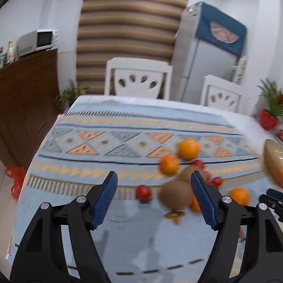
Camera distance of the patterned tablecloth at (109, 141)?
0.346 m
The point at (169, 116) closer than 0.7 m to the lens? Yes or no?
yes
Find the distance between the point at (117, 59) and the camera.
0.609 m
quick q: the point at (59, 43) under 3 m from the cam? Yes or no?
yes
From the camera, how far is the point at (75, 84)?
1.659 m
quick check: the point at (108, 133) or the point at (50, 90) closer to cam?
the point at (108, 133)
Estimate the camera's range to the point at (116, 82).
0.681 m
